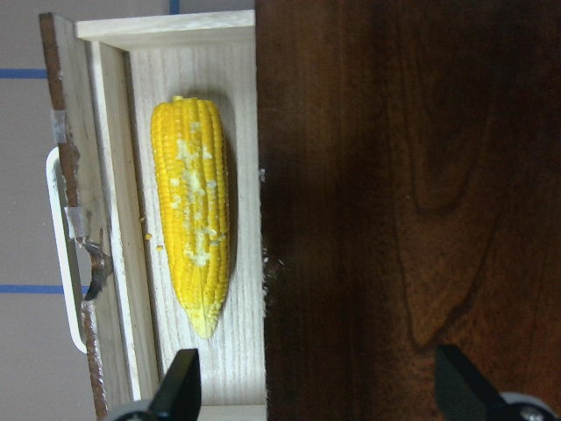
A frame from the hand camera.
How long is a straight line from the fingertips to the corn near (x=188, y=145)? Answer in a sentence.
Answer:
The gap is 16.8 cm.
How long is a straight line from the fingertips to the drawer near (x=116, y=67)? Answer in a sentence.
Answer:
The gap is 25.1 cm.
